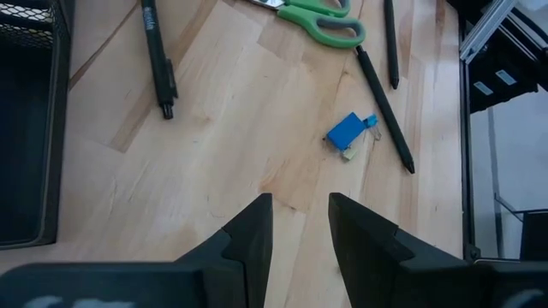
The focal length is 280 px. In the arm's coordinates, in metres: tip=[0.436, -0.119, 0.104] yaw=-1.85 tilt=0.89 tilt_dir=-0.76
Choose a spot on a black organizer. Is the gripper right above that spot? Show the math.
Black organizer: at (35, 20)
Going straight down, the gripper lands at: (224, 232)
Offset right in the image ≈ -0.121 m
Offset up in the image ≈ 0.096 m
Image right, in the arm's axes = (cos(yaw), sin(yaw)) = (cos(-1.85), sin(-1.85)) = (-0.276, -0.961)
Image up, in the arm's axes = (-sin(yaw), cos(yaw)) = (0.961, -0.276)
Move = offset right × image right + offset up × image up = -0.121 × (-0.276, -0.961) + 0.096 × (0.961, -0.276) = (0.126, 0.090) m
New position = tip + move = (0.436, -0.119) + (0.126, 0.090) = (0.562, -0.029) m
Length of the move = √(0.126² + 0.090²) = 0.155 m
Lined up (within 0.02 m)? 0.155 ≥ 0.02, so no
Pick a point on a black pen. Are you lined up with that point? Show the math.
Black pen: at (368, 68)
Going straight down, the gripper lands at: (224, 232)
Offset right in the image ≈ 0.137 m
Offset up in the image ≈ 0.176 m
Image right, in the arm's axes = (cos(yaw), sin(yaw)) = (cos(-1.85), sin(-1.85)) = (-0.276, -0.961)
Image up, in the arm's axes = (-sin(yaw), cos(yaw)) = (0.961, -0.276)
Move = offset right × image right + offset up × image up = 0.137 × (-0.276, -0.961) + 0.176 × (0.961, -0.276) = (0.131, -0.180) m
New position = tip + move = (0.436, -0.119) + (0.131, -0.180) = (0.567, -0.299) m
Length of the move = √(0.131² + (-0.180)²) = 0.223 m
Lined up (within 0.02 m)? 0.223 ≥ 0.02, so no
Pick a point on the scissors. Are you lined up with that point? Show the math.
Scissors: at (309, 13)
Going straight down, the gripper lands at: (224, 232)
Offset right in the image ≈ 0.060 m
Offset up in the image ≈ 0.210 m
Image right, in the arm's axes = (cos(yaw), sin(yaw)) = (cos(-1.85), sin(-1.85)) = (-0.276, -0.961)
Image up, in the arm's axes = (-sin(yaw), cos(yaw)) = (0.961, -0.276)
Move = offset right × image right + offset up × image up = 0.060 × (-0.276, -0.961) + 0.210 × (0.961, -0.276) = (0.185, -0.116) m
New position = tip + move = (0.436, -0.119) + (0.185, -0.116) = (0.621, -0.235) m
Length of the move = √(0.185² + (-0.116)²) = 0.218 m
Lined up (within 0.02 m)? 0.218 ≥ 0.02, so no
